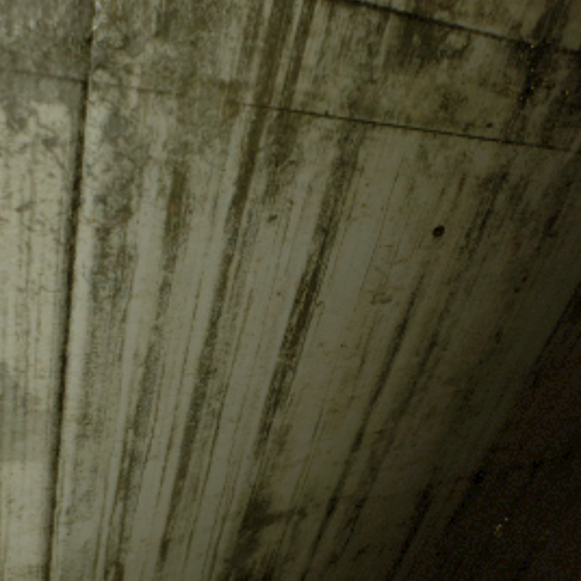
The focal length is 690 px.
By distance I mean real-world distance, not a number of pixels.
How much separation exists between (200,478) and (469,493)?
1608 mm

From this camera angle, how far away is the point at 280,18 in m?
1.75

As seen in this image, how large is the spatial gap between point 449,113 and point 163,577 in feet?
6.53

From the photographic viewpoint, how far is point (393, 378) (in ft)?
8.65

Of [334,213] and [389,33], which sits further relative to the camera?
[334,213]

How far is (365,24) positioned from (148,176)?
2.17 feet

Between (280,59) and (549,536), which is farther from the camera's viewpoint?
(549,536)

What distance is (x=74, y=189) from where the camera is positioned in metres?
1.72

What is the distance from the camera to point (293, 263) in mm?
2135

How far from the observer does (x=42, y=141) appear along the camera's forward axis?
164 cm

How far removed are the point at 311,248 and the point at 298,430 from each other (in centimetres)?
77

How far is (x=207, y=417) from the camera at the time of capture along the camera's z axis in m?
2.30

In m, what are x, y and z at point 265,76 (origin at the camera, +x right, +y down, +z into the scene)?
(-0.06, -0.50, 1.80)

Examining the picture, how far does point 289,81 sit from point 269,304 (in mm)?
659

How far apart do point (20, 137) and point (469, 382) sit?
199cm

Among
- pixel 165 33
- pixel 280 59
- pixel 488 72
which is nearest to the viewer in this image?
pixel 165 33

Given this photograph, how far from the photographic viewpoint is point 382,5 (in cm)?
185

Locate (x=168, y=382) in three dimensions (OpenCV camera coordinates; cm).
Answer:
(-38, 30, 215)

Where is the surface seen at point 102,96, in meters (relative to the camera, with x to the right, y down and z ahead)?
(-0.42, -0.42, 1.65)

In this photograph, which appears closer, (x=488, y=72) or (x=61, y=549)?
(x=488, y=72)

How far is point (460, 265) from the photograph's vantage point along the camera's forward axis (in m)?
2.48

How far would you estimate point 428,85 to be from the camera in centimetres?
203

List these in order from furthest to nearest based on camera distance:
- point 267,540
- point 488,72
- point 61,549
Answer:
point 267,540 > point 61,549 > point 488,72
